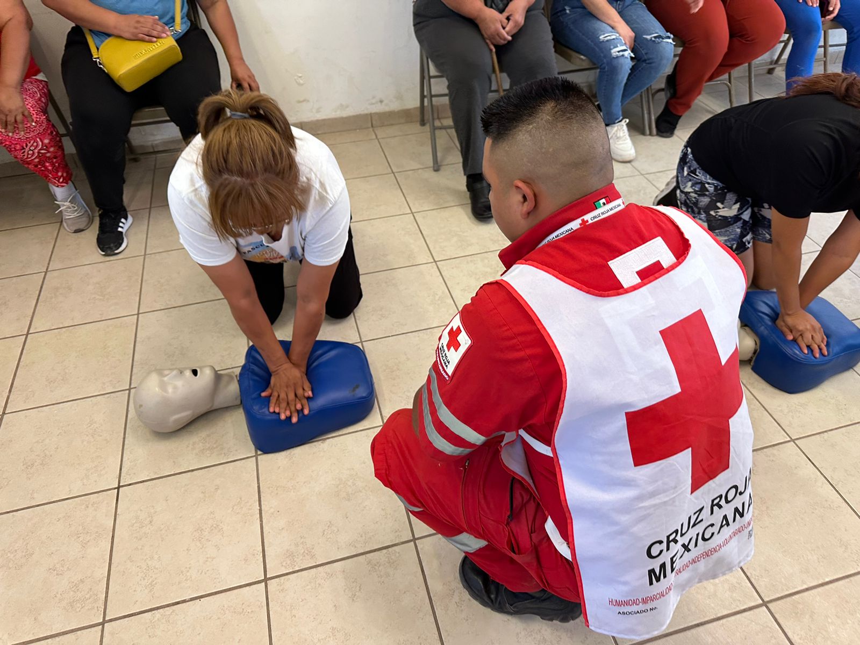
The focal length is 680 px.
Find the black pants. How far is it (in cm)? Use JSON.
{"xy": [119, 106], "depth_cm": 239.3}
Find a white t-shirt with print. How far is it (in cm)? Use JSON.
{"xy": [296, 235], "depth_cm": 168.5}
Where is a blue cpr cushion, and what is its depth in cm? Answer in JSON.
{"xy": [327, 401], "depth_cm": 178.1}
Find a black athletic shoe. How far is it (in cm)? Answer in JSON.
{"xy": [514, 599], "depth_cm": 147.3}
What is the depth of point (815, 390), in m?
1.95
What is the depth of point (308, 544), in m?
1.66
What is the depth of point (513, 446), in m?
1.26
